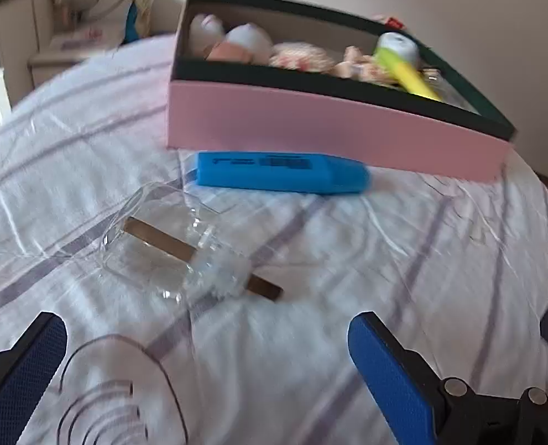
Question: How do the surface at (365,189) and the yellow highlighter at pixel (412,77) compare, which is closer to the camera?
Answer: surface at (365,189)

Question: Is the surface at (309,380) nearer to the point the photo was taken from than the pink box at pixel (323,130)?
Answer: yes

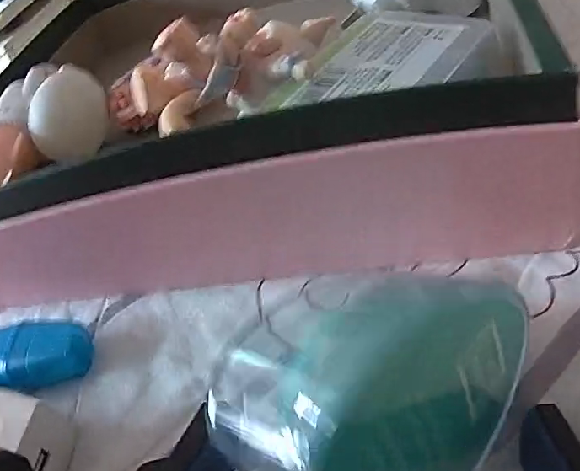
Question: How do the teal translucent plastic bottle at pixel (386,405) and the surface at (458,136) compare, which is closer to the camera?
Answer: teal translucent plastic bottle at pixel (386,405)

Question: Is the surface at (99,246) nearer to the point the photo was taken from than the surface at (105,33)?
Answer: yes

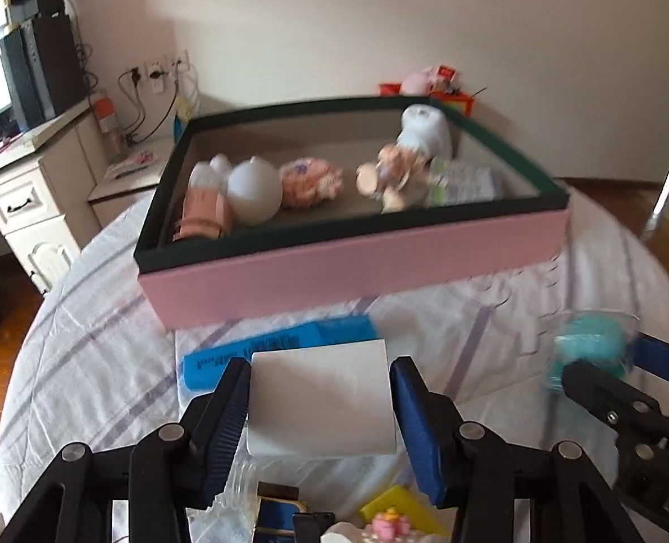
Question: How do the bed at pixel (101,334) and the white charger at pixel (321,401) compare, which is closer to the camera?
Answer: white charger

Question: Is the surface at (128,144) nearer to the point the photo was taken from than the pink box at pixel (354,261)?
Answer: no

